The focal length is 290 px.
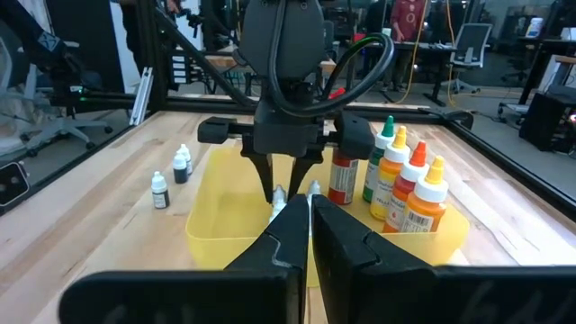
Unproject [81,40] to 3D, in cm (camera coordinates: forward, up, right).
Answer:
(261.0, 108.3, -183.8)

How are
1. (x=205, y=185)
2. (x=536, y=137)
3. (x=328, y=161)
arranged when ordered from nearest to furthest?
1. (x=205, y=185)
2. (x=328, y=161)
3. (x=536, y=137)

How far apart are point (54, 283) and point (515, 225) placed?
521 millimetres

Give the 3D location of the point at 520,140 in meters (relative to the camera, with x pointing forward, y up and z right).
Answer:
(3.121, 0.211, 2.531)

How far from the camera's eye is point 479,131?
3341 mm

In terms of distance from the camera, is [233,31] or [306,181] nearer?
[306,181]

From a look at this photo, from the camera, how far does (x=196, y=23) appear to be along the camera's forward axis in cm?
238.6

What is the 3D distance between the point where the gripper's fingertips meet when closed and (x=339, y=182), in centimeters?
28.2

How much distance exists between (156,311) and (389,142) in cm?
35.9

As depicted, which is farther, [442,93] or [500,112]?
[442,93]

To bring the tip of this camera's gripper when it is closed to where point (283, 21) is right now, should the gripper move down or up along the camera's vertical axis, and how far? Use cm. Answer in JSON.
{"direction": "up", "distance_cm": 11.8}

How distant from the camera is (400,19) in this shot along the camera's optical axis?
377.8 centimetres

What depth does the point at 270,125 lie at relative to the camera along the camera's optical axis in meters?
0.249

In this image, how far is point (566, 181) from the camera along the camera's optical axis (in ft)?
7.608

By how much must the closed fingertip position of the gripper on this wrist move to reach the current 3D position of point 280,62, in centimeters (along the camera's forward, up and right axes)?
(10.8, 9.1, -1.5)

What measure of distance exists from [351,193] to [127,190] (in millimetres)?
313

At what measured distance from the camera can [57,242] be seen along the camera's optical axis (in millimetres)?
313

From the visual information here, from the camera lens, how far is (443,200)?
0.265 metres

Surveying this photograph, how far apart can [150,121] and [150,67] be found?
0.447 feet

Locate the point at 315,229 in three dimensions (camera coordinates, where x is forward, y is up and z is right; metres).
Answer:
(0.094, -0.022, 0.010)

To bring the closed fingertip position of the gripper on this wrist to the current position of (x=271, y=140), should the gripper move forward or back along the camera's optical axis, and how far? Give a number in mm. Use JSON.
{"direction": "forward", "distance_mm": 148}

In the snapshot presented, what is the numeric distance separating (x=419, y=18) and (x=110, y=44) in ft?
11.756

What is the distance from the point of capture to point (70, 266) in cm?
28.4

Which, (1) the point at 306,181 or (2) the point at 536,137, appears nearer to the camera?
(1) the point at 306,181

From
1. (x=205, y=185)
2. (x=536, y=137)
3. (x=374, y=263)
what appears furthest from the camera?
(x=536, y=137)

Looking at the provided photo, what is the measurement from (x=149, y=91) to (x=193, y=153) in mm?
295

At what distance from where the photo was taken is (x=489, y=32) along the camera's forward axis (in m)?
4.168
